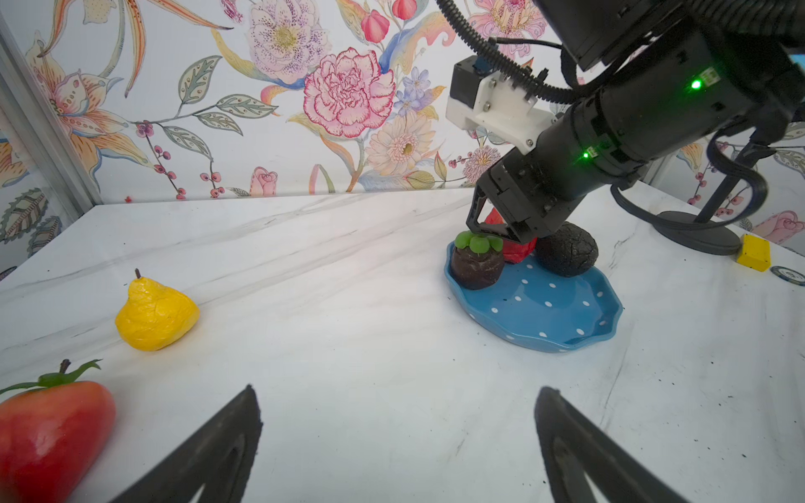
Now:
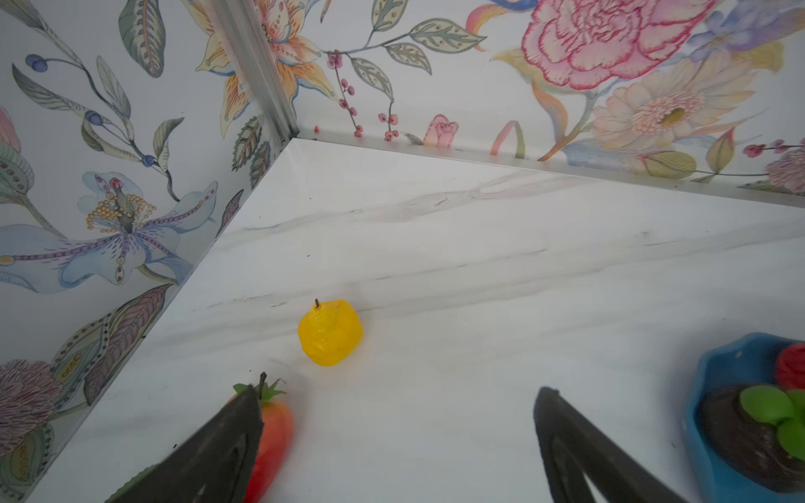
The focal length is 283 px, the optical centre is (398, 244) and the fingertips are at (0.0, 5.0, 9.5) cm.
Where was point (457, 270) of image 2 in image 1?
[290, 256]
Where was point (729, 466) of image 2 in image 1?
[470, 289]
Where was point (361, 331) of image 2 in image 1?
[199, 317]
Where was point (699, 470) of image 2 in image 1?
[460, 299]
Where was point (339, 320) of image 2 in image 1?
[167, 293]
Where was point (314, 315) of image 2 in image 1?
[135, 286]
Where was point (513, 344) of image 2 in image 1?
[341, 286]
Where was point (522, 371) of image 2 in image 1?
[349, 299]
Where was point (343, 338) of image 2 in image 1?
[174, 306]
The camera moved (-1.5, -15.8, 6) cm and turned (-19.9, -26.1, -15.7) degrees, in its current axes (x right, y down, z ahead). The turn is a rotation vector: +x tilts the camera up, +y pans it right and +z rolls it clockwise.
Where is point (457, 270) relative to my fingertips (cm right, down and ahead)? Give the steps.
In image 1: (290, 256)
Lens distortion: small
Without the rotation = (290, 256) rotated by (19.9, 26.1, 15.7) degrees = (436, 144)
Disparity in y = 144 - 270 = -126 px
Pixels from centre = 144 - 244 = -100 px
Depth = (focal length * move down - pixels from centre * move ahead) / disparity = (283 * (-15.8) - (-100) * 6) / (-126) = (-4471.4 - (-600)) / (-126) = -3871.4 / (-126) = 30.7 cm
Right of the camera ~ 6.4 cm
Down from the camera ~ 2.6 cm
From the fingertips = (right, down, depth) - fingertips = (6.4, 2.6, 30.7) - (0.0, 5.0, 9.5) = (6.4, -2.4, 21.2) cm
Between the fingers? no
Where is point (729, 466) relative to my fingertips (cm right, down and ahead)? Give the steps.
In image 1: (470, 289)
Lens distortion: small
Without the rotation = (470, 289) rotated by (19.9, 26.1, 15.7) degrees = (631, 232)
Disparity in y = 232 - 466 = -234 px
Pixels from centre = 232 - 244 = -12 px
Depth = (focal length * move down - pixels from centre * move ahead) / disparity = (283 * (-15.8) - (-12) * 6) / (-234) = (-4471.4 - (-72)) / (-234) = -4399.4 / (-234) = 18.8 cm
Right of the camera ~ 22.1 cm
Down from the camera ~ 13.9 cm
From the fingertips = (right, down, depth) - fingertips = (22.1, 13.9, 18.8) - (0.0, 5.0, 9.5) = (22.1, 8.9, 9.3) cm
Between the fingers? no
